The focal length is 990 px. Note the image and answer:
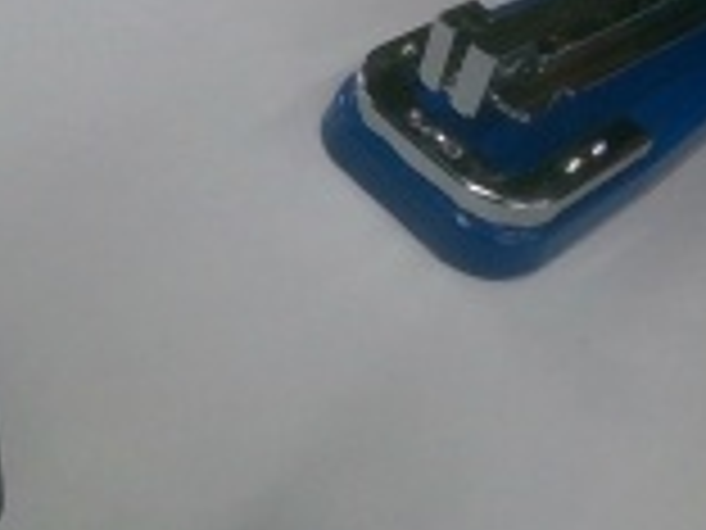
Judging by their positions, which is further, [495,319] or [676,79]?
[676,79]

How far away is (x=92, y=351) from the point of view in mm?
171

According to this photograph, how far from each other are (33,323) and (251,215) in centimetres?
4.8

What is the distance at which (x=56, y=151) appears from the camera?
19.9 centimetres

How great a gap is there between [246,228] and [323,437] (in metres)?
0.048

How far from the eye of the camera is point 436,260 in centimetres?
19.8

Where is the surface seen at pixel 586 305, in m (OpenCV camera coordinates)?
(0.047, 0.008, 0.198)

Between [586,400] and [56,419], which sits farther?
[586,400]

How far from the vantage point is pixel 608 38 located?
208mm

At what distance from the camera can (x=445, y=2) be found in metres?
0.253

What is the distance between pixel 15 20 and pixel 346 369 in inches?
4.47

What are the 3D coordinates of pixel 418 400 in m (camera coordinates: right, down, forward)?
(0.012, 0.024, 0.177)

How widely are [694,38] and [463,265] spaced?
0.088 m

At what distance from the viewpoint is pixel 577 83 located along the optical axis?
20.1 cm

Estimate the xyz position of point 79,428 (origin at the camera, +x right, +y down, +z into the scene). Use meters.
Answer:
(-0.045, 0.027, 0.162)

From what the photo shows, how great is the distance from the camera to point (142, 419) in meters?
0.165

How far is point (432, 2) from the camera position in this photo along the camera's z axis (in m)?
0.252

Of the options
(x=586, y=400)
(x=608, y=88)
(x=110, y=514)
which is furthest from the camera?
(x=608, y=88)

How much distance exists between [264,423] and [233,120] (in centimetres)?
7.4

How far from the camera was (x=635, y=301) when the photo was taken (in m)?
0.201

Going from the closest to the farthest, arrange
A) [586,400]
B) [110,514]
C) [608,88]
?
[110,514] → [586,400] → [608,88]

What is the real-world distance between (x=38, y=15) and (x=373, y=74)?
0.263 ft
